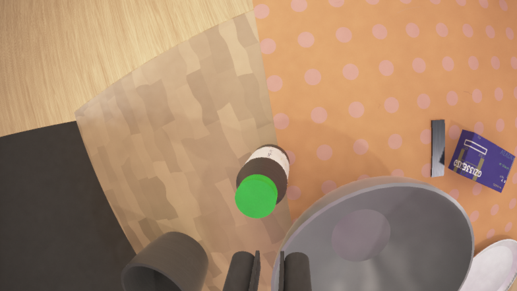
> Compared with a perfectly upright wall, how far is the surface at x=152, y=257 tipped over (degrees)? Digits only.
1
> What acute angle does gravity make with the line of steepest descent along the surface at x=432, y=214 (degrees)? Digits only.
36
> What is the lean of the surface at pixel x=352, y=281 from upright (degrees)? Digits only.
50
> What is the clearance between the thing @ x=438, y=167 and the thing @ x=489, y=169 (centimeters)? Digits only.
0.7
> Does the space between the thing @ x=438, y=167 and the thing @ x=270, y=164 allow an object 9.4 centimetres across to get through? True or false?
True.
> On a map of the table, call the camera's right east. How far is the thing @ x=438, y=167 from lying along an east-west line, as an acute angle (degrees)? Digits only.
82
